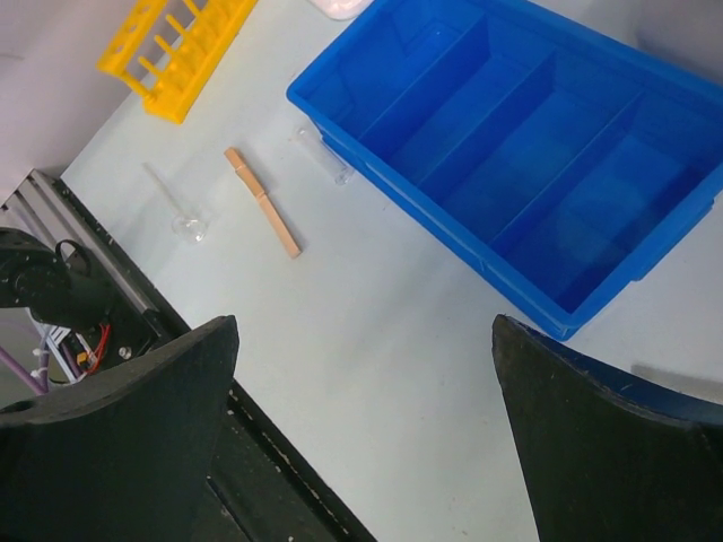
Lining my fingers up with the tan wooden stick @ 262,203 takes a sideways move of 117 mm to the left.
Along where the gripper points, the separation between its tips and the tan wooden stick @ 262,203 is 298 mm.
